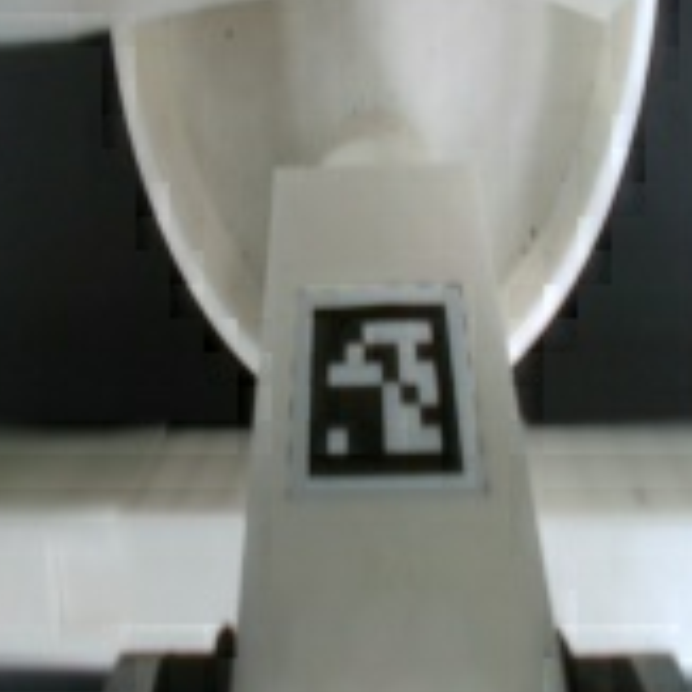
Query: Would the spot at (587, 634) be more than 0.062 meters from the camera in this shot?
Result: Yes.
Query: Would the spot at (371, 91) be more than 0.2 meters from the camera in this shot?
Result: No.
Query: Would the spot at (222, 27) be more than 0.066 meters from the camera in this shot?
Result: Yes.
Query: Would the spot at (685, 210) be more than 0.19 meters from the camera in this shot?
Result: No.
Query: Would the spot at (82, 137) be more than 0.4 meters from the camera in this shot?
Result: No.
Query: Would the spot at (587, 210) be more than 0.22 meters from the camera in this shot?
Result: No.
